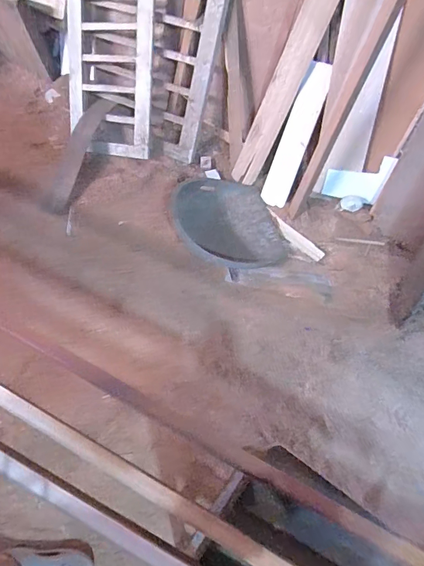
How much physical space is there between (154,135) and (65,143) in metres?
0.40

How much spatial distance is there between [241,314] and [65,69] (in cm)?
146.0

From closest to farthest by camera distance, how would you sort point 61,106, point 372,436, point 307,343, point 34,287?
point 372,436
point 307,343
point 34,287
point 61,106

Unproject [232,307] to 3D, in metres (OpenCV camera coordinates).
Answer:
(0.073, 0.087, 1.345)

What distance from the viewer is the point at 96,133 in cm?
166.0

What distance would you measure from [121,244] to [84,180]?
37.5 centimetres

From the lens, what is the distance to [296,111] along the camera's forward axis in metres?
1.44

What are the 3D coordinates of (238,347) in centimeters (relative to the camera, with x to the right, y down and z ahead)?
(8.9, 21.5, 127.4)

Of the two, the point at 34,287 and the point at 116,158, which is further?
the point at 116,158

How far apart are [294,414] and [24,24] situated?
6.439 feet

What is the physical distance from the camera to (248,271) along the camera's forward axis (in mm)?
1388

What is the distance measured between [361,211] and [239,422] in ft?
3.04

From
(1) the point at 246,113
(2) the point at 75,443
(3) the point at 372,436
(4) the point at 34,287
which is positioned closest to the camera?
(2) the point at 75,443

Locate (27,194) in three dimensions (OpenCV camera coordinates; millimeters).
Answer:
(-800, -386, 1664)

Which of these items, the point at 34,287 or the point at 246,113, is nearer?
the point at 34,287

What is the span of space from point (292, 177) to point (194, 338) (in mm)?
737

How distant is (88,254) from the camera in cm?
147.6

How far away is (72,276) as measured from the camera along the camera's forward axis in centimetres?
141.9

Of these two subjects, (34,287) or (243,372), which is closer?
(243,372)

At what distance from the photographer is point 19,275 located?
1.43 meters

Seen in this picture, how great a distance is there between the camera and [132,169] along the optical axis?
166.9cm

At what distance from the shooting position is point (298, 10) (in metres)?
1.35

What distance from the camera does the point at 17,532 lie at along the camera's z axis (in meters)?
1.02
